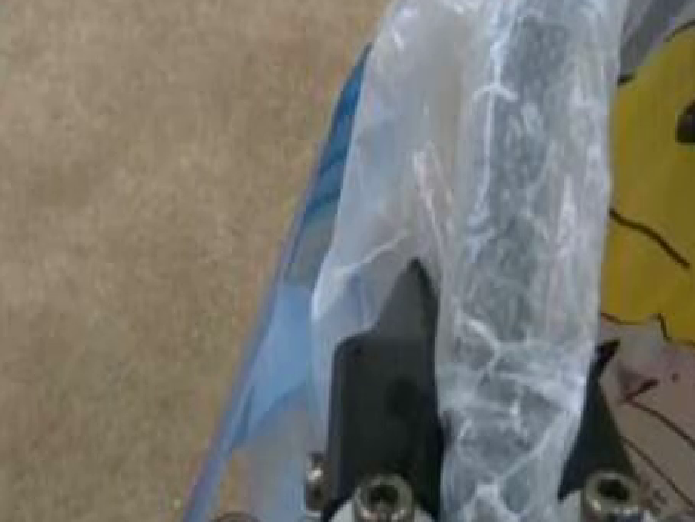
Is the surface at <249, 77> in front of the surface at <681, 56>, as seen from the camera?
No
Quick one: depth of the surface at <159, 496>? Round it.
Approx. 44 centimeters
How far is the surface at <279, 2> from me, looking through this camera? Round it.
Approx. 70 centimeters
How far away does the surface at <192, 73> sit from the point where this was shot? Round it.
Approx. 64 centimeters
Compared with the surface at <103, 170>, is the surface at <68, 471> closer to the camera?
Yes
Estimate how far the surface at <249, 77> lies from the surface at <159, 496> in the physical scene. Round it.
Approx. 30 centimeters
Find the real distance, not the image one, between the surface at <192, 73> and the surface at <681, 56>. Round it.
Approx. 52 centimeters
